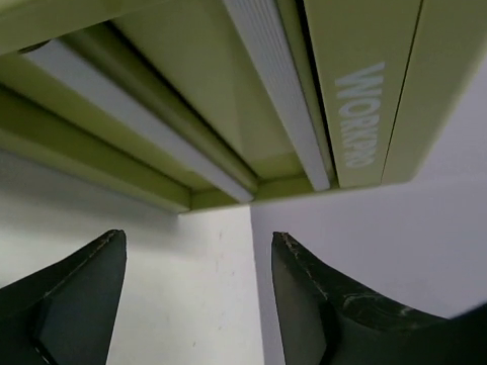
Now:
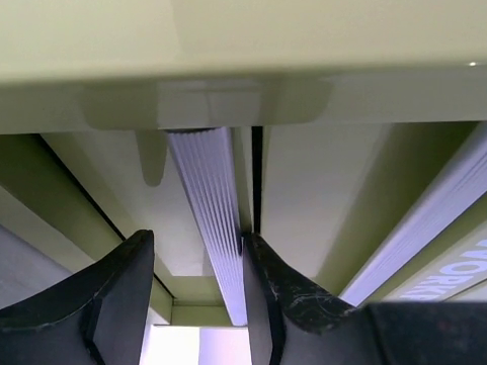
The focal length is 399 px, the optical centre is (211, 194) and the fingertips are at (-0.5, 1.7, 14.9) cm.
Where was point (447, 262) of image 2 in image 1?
[335, 105]
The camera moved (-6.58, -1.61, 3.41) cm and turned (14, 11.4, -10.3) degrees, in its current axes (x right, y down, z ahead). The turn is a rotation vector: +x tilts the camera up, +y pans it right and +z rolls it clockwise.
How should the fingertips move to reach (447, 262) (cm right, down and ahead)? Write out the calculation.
Same point in image 1: (335, 105)
Lens distortion: small
With the camera's turn undone = (335, 105) rotated by (-14, -11.4, 10.3) degrees = (255, 221)
Disparity in x = 255 - 447 = -192 px
Pixels from centre = 255 - 211 = 44 px
Depth = (focal length · move right - pixels from centre · move ahead) / disparity = (399 · (-6.58) - 44 · 3.41) / (-192) = (-2625.42 - 150.04) / (-192) = -2775.46 / (-192) = 14.5 cm
Right of the camera = (x - centre x) · depth / focal length = (447 - 211) · 14.5 / 399 = 8.6 cm
Down from the camera = (y - centre y) · depth / focal length = (262 - 194) · 14.5 / 399 = 2.5 cm
From the fingertips = (right, down, depth) - fingertips = (8.6, 2.5, 14.5) - (-0.5, 1.7, 14.9) = (9.1, 0.8, -0.4) cm
Would closing now pinch that exact spot? no
